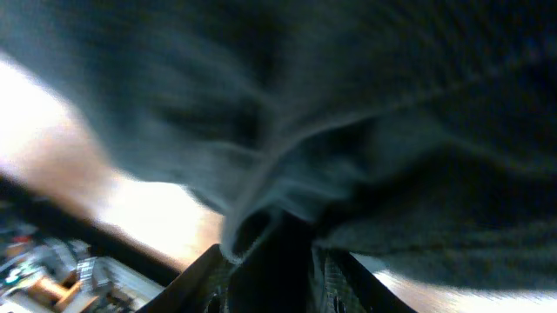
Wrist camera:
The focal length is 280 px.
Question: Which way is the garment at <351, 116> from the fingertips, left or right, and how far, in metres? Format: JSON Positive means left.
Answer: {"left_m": -0.029}

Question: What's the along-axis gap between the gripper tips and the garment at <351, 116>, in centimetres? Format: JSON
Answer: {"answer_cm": 3.3}

